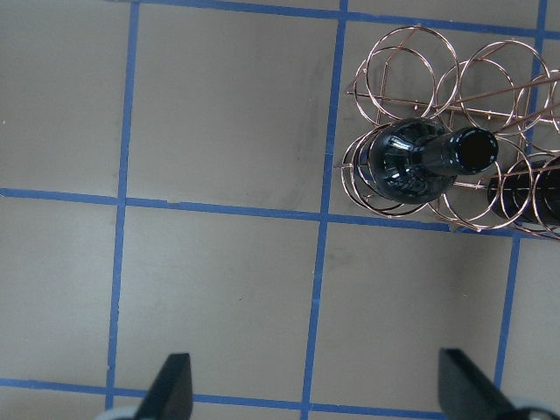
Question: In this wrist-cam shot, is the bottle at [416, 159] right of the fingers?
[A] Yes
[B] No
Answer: A

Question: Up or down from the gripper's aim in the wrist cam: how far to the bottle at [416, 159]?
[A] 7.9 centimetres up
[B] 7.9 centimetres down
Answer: A

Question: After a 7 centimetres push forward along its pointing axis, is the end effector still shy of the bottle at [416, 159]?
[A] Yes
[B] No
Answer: A

